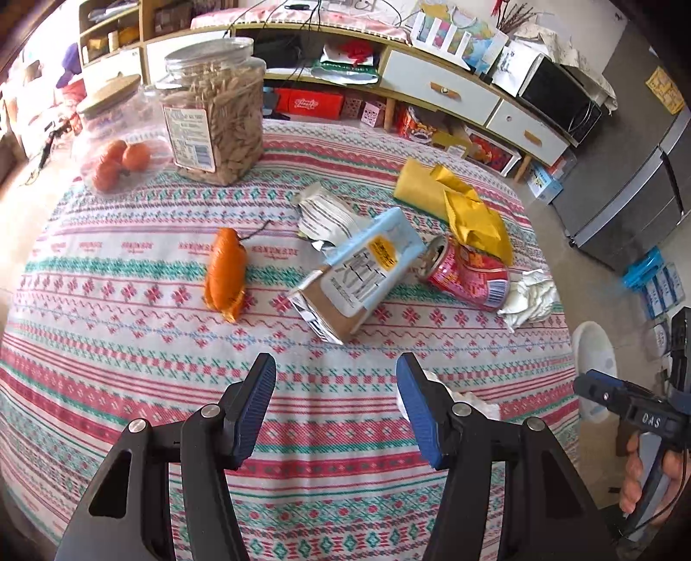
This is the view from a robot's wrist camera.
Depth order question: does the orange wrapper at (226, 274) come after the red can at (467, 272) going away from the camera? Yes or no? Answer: No.
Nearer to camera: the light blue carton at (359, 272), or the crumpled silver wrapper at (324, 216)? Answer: The light blue carton.
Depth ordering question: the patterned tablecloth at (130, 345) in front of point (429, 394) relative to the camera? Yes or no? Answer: No.
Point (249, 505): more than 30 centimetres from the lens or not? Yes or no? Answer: No.
